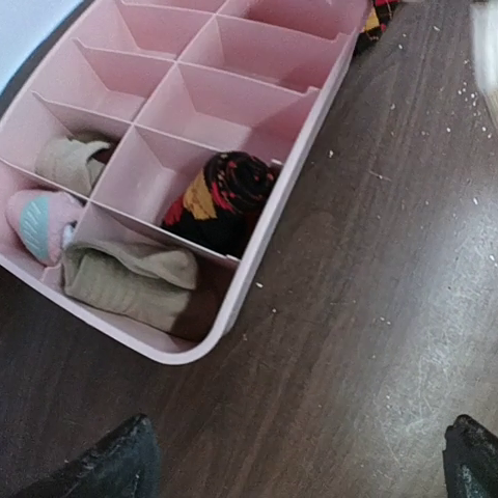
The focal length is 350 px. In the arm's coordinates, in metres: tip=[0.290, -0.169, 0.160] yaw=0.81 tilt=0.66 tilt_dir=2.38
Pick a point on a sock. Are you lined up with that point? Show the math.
Sock: pixel (231, 189)
Going straight down, the gripper lands at: (301, 383)
Offset right in the image ≈ -0.038 m
Offset up in the image ≈ 0.109 m
Image right, in the arm's axes = (cos(yaw), sin(yaw)) = (cos(0.81), sin(0.81)) = (0.689, 0.724)
Image up, in the arm's axes = (-sin(yaw), cos(yaw)) = (-0.724, 0.689)
Move = offset right × image right + offset up × image up = -0.038 × (0.689, 0.724) + 0.109 × (-0.724, 0.689) = (-0.105, 0.048) m
Target = tip + move = (0.290, -0.169) + (-0.105, 0.048) = (0.185, -0.121) m
Length of the move = √((-0.105)² + 0.048²) = 0.115 m
Lined up (within 0.02 m)? 0.115 ≥ 0.02, so no
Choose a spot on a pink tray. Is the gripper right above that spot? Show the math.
Pink tray: pixel (188, 80)
Going straight down, the gripper lands at: (301, 383)
Offset right in the image ≈ -0.086 m
Offset up in the image ≈ 0.218 m
Image right, in the arm's axes = (cos(yaw), sin(yaw)) = (cos(0.81), sin(0.81)) = (0.689, 0.724)
Image up, in the arm's axes = (-sin(yaw), cos(yaw)) = (-0.724, 0.689)
Move = offset right × image right + offset up × image up = -0.086 × (0.689, 0.724) + 0.218 × (-0.724, 0.689) = (-0.217, 0.088) m
Target = tip + move = (0.290, -0.169) + (-0.217, 0.088) = (0.073, -0.081) m
Length of the move = √((-0.217)² + 0.088²) = 0.234 m
Lined up (within 0.02 m)? 0.234 ≥ 0.02, so no
